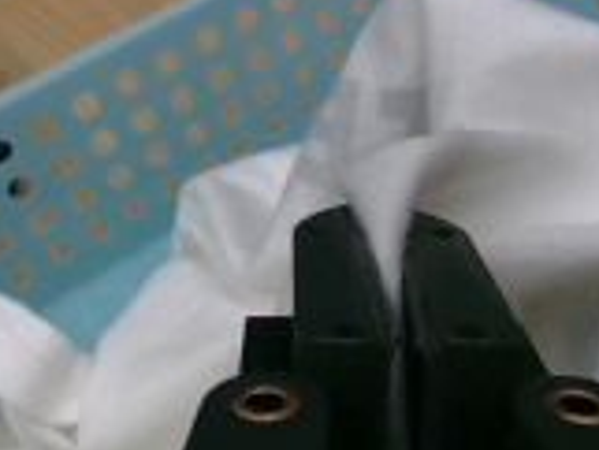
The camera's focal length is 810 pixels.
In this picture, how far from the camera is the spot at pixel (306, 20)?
0.281 meters

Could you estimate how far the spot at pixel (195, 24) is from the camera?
0.258 meters

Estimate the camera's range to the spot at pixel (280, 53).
0.283 meters

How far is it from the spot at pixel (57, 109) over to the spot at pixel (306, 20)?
0.091 meters

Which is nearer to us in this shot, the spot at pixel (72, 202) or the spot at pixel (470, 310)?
the spot at pixel (470, 310)

